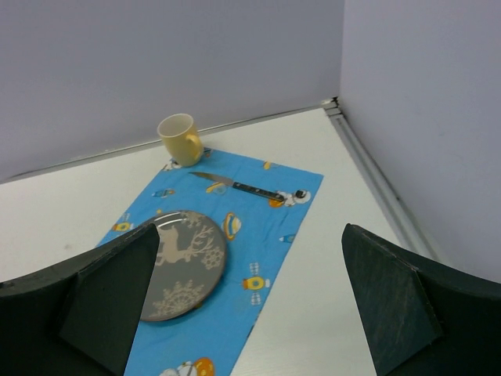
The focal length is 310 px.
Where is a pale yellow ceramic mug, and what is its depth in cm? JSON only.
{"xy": [176, 129], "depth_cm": 69.3}
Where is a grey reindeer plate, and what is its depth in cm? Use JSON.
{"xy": [189, 268], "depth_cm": 53.2}
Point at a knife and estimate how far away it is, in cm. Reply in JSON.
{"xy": [275, 196], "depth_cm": 61.2}
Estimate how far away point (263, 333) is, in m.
0.449
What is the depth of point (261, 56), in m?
0.695
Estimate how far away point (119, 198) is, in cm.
68.8
